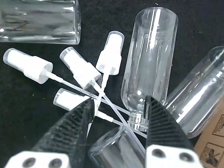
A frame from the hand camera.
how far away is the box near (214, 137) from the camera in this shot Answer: About 0.161m from the camera.
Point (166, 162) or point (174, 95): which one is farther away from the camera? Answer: Point (174, 95) is deeper.
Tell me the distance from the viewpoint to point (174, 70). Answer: I'd estimate 0.191m.
